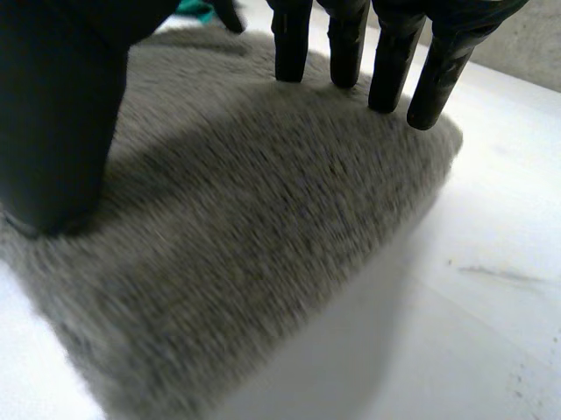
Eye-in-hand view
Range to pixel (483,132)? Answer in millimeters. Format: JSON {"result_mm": 309}
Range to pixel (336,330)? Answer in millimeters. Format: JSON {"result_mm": 129}
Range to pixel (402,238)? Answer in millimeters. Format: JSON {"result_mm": 178}
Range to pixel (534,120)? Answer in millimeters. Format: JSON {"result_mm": 370}
